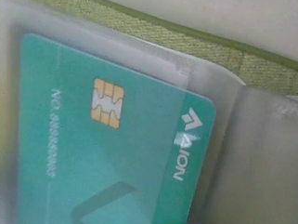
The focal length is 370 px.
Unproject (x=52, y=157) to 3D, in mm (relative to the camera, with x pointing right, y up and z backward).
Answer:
(-28, -13, -111)

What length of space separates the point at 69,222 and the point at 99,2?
0.217 feet

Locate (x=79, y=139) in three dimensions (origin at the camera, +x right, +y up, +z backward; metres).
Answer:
(-0.019, -0.008, -0.103)

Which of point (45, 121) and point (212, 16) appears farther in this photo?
point (45, 121)

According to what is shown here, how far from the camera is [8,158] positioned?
120 mm

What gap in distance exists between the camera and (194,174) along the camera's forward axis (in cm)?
9.0

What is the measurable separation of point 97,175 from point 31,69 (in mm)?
35

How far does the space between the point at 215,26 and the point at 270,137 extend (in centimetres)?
2.8

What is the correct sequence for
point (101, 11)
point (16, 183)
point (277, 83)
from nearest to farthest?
1. point (277, 83)
2. point (101, 11)
3. point (16, 183)

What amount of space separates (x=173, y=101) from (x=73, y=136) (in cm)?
3.3

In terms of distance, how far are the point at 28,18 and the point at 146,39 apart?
37 millimetres

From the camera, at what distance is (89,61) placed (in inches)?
3.72

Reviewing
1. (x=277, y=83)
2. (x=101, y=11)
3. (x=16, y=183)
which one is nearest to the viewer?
(x=277, y=83)

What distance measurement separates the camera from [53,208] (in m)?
0.117

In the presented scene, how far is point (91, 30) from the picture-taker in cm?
9.6

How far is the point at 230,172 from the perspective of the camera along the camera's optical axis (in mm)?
88

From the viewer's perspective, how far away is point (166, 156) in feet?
0.300

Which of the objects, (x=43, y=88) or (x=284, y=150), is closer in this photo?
(x=284, y=150)

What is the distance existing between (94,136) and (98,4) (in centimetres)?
3.5

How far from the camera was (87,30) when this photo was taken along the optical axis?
96mm

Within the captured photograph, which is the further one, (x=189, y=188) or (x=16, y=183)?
(x=16, y=183)

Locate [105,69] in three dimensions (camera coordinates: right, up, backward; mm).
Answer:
(-11, 11, -93)

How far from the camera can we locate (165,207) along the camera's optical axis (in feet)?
0.314
